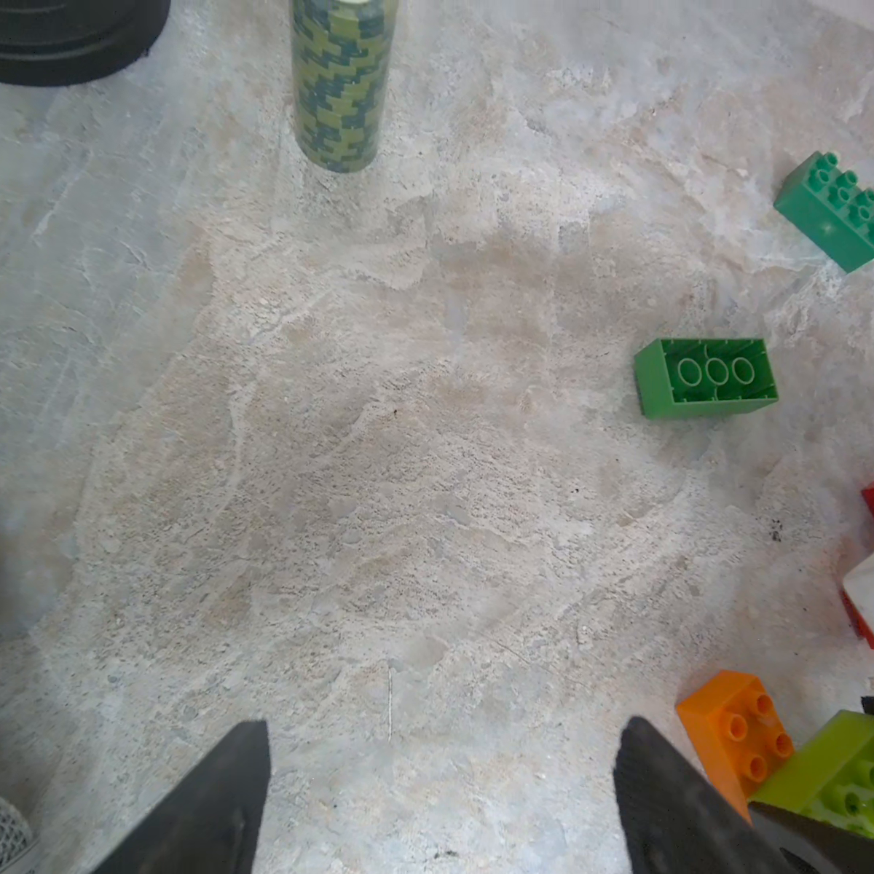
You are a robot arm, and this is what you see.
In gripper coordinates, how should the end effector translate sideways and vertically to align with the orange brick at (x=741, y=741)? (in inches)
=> right 4.7 in, down 3.8 in
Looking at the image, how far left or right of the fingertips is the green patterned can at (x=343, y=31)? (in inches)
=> left 1.4 in
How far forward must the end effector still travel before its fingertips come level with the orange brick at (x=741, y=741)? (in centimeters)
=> 6.4 cm
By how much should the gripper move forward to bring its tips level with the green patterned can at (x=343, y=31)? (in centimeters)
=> 15.4 cm
